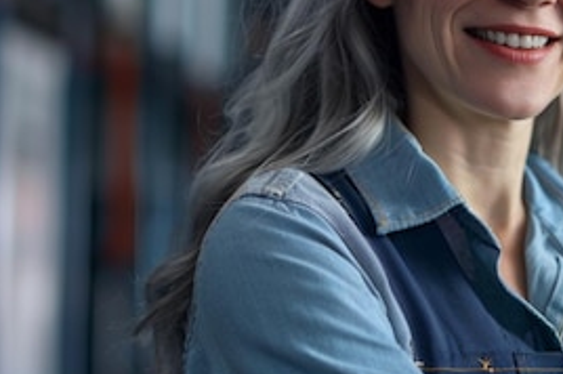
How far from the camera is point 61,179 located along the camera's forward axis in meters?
8.45

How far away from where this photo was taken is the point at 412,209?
180cm

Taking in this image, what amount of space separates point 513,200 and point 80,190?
273 inches

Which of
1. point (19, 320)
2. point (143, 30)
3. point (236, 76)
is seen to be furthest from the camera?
point (143, 30)

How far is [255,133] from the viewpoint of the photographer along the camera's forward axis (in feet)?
6.39

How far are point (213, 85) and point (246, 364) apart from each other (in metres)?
11.5

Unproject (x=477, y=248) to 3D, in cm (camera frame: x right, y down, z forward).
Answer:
(24, 8, 184)

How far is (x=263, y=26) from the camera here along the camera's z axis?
2.34 meters

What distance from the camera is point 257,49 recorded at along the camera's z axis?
2232 mm

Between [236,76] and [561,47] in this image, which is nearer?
[561,47]

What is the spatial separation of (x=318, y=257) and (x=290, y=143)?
30cm

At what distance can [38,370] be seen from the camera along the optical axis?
26.9 feet

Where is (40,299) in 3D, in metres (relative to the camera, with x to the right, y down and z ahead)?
(-1.26, 0.59, 8.25)

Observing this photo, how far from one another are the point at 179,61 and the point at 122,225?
178 cm

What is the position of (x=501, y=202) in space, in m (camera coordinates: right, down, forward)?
(0.28, 0.02, 1.95)

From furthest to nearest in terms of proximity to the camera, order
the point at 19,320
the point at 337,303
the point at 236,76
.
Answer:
the point at 19,320 > the point at 236,76 > the point at 337,303

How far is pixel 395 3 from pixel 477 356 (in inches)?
18.1

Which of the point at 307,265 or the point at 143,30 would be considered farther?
the point at 143,30

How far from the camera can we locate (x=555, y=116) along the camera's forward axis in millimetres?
2199

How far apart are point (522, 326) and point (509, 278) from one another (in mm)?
93

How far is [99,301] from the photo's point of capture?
968 centimetres

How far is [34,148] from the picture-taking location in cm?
799
